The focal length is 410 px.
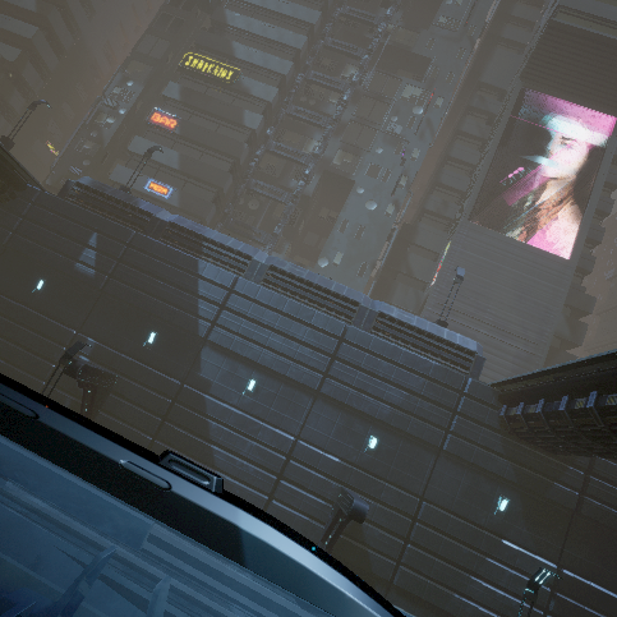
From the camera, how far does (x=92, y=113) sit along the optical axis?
35.8 meters

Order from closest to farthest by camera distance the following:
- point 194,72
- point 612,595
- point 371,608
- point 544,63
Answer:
point 371,608 < point 612,595 < point 194,72 < point 544,63

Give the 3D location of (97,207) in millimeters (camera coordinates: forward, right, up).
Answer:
(22030, -11739, 5538)

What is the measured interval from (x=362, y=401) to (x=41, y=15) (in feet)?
161

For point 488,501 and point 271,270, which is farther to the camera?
point 271,270

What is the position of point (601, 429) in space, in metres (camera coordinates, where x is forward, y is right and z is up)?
(13.64, 9.14, -3.90)

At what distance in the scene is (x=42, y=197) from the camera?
2127cm

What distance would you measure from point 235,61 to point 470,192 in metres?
23.3

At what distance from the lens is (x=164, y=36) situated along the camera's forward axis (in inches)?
1548

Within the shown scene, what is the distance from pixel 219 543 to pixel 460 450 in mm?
18335

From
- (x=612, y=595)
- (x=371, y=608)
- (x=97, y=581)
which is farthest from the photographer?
(x=612, y=595)

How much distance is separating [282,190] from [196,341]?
62.3 ft

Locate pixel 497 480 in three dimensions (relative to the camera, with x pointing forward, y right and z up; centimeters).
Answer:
(1846, 825, -769)

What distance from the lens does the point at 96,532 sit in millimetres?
13145

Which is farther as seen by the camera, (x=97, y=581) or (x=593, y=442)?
(x=593, y=442)

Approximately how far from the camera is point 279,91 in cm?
3785

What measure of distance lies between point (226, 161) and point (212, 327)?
19.2 metres

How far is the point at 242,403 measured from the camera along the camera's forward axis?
740 inches

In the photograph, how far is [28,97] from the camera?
41.7 meters

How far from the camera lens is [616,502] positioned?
18.3 m

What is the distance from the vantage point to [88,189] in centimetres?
2221

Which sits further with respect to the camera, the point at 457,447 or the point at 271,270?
the point at 271,270

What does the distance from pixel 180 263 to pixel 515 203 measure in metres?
50.9
